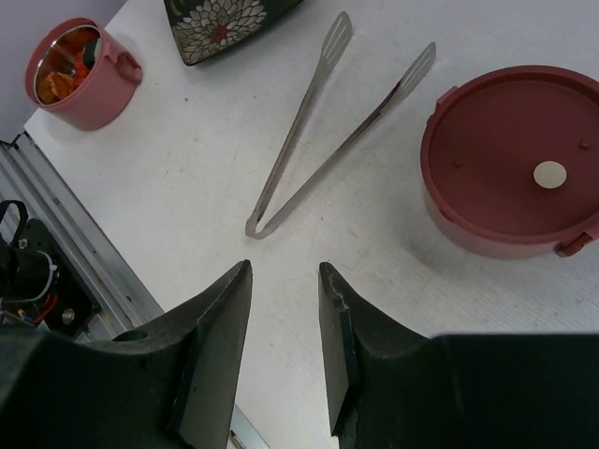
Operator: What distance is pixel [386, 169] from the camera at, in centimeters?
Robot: Around 38.2 cm.
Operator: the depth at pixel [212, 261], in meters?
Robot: Around 0.423 m.
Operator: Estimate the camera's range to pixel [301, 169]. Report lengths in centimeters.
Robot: Around 41.4 cm.
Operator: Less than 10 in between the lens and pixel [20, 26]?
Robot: No.
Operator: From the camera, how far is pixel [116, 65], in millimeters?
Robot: Around 503 mm.
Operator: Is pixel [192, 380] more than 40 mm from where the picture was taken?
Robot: Yes.
